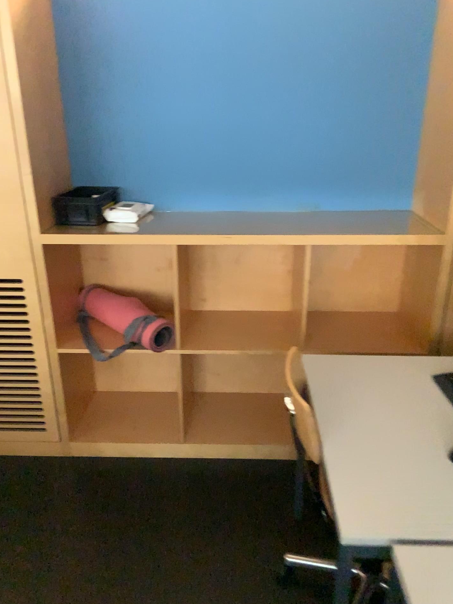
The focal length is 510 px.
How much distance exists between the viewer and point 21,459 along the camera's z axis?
7.81ft

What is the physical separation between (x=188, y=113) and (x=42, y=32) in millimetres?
654

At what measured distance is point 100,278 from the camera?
2537 mm

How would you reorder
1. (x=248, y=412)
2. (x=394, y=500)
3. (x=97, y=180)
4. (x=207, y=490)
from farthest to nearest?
(x=248, y=412), (x=97, y=180), (x=207, y=490), (x=394, y=500)

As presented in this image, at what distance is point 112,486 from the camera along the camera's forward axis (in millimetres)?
2217

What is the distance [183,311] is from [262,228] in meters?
0.56

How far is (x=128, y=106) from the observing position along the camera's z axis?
2237 mm

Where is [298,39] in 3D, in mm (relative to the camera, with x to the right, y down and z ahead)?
(302, -1099, 2116)

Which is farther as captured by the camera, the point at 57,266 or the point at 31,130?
the point at 57,266

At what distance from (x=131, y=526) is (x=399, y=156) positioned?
1.94m

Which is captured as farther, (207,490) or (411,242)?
(207,490)

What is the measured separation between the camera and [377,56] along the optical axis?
2.13 m

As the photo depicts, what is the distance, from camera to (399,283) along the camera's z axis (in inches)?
98.9

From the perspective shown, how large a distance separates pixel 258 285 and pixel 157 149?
0.80 m

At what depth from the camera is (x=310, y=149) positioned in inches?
90.0

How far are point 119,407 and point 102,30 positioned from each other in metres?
1.75

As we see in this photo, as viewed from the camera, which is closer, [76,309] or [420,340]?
[420,340]

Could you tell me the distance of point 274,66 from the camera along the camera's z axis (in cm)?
216

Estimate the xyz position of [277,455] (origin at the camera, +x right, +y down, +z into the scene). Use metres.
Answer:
(0.23, 0.70, 2.35)

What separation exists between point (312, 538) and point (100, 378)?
1.38 m

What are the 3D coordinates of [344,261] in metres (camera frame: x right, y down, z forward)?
(0.57, -0.20, 2.49)

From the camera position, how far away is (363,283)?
2520 mm

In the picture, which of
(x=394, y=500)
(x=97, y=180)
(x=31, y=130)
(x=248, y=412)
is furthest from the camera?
(x=248, y=412)
